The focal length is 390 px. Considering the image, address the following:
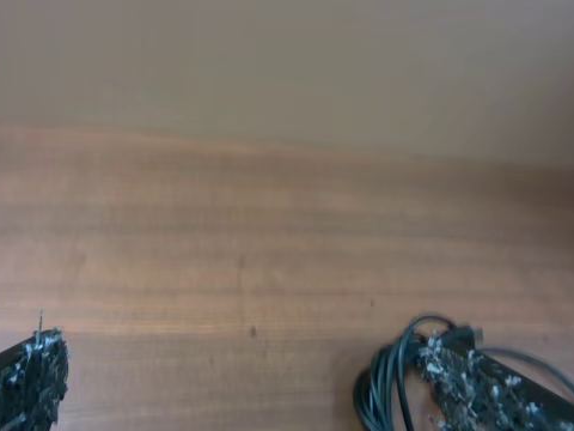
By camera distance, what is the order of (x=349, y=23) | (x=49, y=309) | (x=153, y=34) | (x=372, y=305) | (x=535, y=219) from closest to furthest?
(x=49, y=309), (x=372, y=305), (x=153, y=34), (x=349, y=23), (x=535, y=219)

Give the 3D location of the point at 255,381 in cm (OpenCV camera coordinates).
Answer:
(-2.7, 14.0, 32.5)

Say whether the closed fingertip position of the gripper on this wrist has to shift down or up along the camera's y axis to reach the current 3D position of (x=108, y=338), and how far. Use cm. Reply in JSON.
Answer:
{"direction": "down", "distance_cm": 7.3}

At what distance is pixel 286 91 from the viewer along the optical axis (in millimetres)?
621

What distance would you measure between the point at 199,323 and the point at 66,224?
0.202m

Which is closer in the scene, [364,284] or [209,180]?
[364,284]

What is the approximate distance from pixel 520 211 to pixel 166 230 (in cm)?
56.2

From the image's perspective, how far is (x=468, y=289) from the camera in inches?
18.82

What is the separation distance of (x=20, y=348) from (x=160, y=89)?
0.568m

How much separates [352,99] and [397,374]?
0.458 m

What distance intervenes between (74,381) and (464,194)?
0.615 meters

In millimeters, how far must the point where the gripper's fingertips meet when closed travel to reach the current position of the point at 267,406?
247

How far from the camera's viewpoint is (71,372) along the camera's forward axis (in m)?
0.294

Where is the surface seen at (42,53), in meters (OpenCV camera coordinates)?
(-0.344, -0.228, 0.516)

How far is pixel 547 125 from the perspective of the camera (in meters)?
0.759

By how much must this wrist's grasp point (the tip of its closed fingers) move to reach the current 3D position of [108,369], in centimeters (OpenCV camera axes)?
(-13.7, 9.1, 20.9)

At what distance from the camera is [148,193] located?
1.629ft

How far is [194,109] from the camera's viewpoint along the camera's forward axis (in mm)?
610

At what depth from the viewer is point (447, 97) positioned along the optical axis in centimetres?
68.3

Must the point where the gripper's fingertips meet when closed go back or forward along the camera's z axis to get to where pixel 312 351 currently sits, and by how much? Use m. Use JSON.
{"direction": "forward", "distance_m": 0.266}

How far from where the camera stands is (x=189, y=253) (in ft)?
1.400

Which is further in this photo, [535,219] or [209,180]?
[535,219]

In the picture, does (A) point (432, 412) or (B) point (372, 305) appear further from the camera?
(B) point (372, 305)

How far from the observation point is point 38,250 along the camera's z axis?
383 millimetres

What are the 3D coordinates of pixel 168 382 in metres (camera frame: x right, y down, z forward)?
(-0.097, 0.135, 0.306)

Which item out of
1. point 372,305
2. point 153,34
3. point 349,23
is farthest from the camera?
point 349,23

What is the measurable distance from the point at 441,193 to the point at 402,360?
39.0cm
